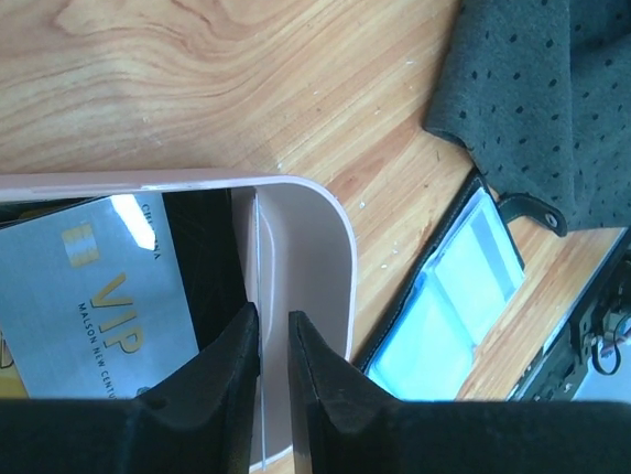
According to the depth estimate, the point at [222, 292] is 16.8 cm from the camera.
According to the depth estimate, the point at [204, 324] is 16.4 cm from the camera.
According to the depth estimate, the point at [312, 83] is 20.3 cm from the camera.
